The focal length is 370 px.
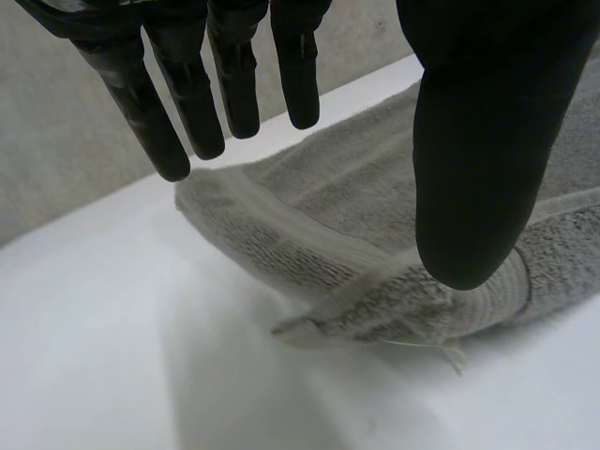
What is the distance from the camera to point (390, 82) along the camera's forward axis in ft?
2.141

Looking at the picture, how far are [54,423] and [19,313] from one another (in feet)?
0.569

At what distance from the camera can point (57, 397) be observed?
0.325 meters

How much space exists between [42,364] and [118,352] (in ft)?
0.254

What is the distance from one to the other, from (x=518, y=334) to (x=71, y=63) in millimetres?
639

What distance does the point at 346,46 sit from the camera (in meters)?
0.695

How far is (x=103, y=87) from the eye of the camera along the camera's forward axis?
0.553m

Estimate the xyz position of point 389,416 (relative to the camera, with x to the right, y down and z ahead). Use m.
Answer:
(0.063, 0.134, 0.259)

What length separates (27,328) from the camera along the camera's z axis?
39.6 centimetres

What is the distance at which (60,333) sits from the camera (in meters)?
0.382

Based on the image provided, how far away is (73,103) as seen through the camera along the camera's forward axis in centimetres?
54.3

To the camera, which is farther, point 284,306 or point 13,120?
point 13,120

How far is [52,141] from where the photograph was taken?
1.799 feet

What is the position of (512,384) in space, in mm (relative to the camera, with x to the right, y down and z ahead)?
(145, 107, 250)

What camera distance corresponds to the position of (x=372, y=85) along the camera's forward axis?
667 mm

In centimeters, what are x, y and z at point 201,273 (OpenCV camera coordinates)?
(-11.1, 5.0, 41.1)

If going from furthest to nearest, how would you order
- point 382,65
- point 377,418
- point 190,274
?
point 382,65
point 190,274
point 377,418

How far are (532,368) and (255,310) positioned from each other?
0.229 meters

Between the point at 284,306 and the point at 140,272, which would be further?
the point at 140,272

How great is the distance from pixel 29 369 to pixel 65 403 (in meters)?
0.067

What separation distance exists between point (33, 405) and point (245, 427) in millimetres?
199

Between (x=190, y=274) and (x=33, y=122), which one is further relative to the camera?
(x=33, y=122)

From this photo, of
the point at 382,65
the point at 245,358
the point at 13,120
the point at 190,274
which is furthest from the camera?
the point at 382,65
